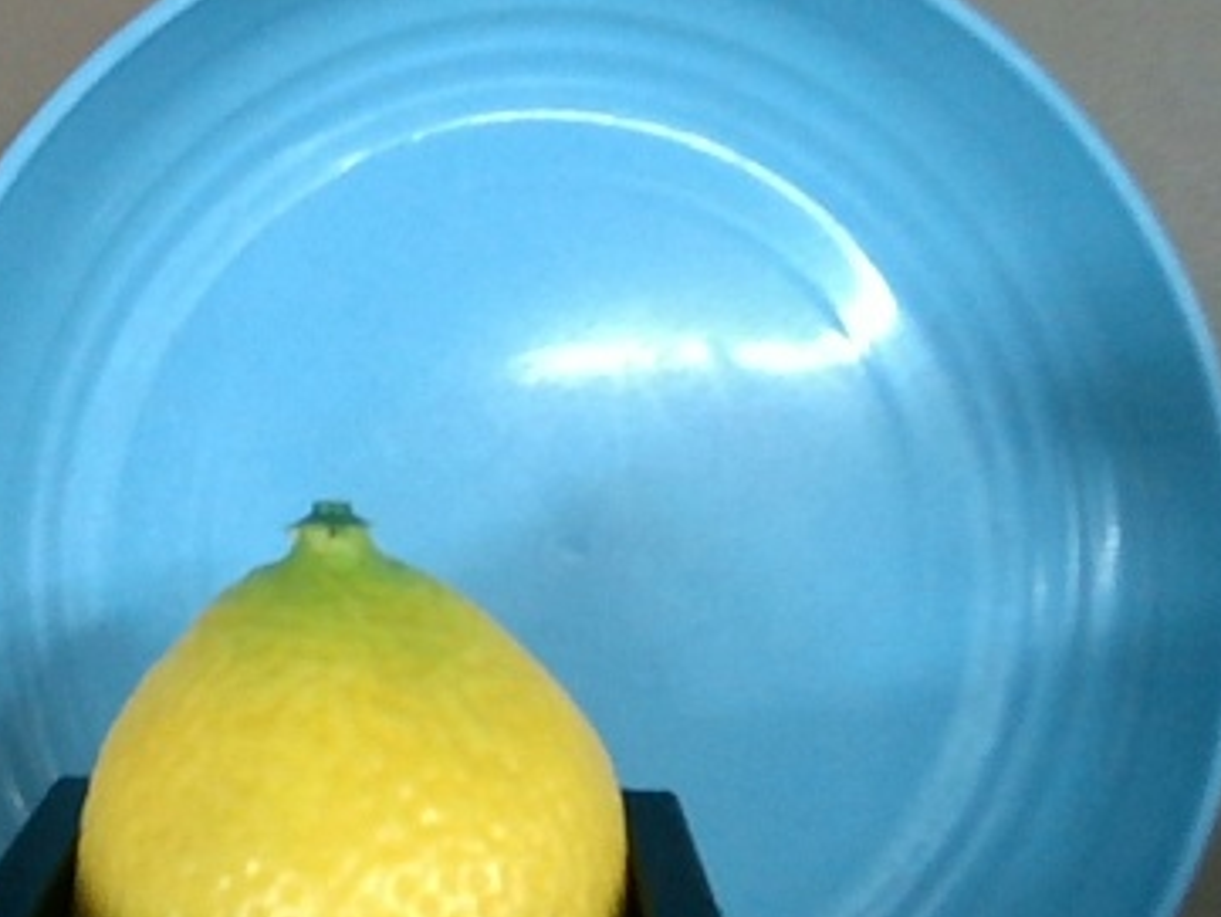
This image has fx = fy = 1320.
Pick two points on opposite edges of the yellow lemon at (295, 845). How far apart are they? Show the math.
True size ≈ 5.6 cm
Opposite edges: (79, 845), (627, 845)
Apparent size = 627 - 79 = 548 px
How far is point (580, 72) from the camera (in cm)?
20.2
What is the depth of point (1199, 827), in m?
0.18
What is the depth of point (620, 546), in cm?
20.2
